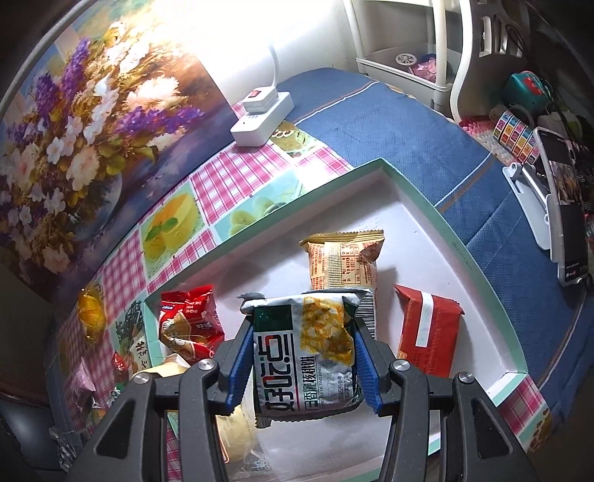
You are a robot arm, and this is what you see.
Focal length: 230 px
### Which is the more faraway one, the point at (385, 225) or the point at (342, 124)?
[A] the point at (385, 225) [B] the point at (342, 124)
B

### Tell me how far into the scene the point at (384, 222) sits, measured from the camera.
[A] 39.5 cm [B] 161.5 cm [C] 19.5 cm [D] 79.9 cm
C

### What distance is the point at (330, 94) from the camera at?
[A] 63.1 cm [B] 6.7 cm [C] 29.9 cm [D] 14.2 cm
C

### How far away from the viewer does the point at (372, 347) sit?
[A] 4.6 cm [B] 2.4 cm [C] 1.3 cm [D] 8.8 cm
D

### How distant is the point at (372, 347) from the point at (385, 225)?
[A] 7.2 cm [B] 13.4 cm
B

